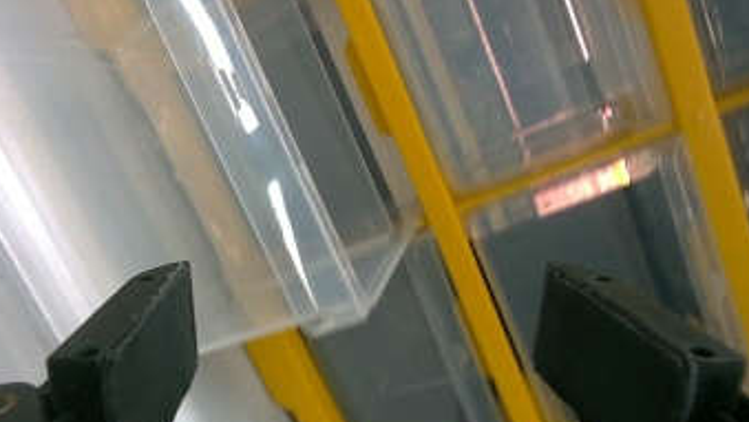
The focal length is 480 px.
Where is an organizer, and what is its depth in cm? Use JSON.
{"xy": [166, 188], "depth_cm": 23.0}
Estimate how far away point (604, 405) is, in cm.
8.2
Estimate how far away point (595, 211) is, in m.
0.191
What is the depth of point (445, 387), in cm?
23.6
